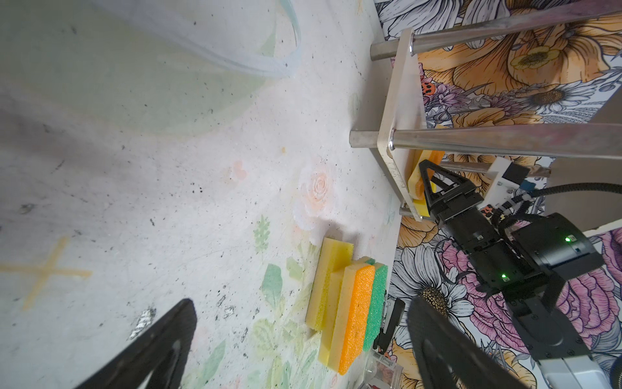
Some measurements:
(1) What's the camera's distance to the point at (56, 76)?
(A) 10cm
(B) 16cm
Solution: A
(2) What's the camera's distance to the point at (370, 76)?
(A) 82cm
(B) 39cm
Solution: B
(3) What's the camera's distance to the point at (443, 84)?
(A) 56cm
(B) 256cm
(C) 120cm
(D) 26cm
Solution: A
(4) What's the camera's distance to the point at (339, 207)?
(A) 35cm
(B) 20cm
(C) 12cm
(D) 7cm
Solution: A
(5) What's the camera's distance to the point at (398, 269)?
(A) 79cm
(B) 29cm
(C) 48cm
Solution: A
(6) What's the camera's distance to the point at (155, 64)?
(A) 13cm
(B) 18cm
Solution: A
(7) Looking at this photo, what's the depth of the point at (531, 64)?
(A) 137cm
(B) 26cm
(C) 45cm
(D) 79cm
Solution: C
